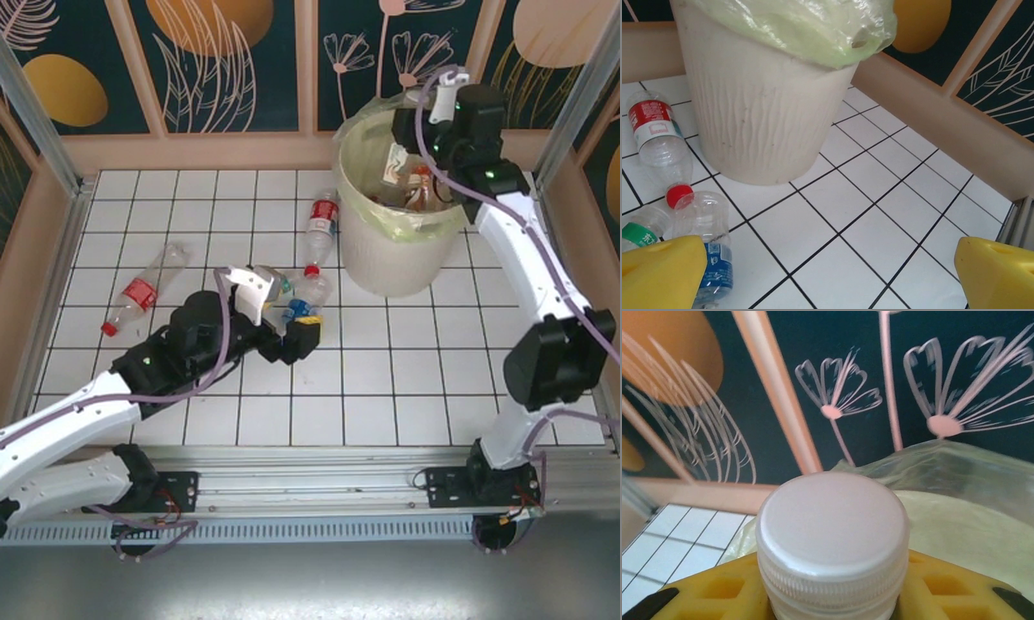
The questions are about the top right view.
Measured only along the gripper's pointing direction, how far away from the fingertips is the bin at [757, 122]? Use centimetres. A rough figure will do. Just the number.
23
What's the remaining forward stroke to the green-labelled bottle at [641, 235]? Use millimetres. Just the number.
141
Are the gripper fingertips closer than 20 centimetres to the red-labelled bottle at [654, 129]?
No
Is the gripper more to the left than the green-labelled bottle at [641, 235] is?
No
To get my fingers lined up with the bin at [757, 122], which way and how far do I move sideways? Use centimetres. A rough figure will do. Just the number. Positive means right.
-9
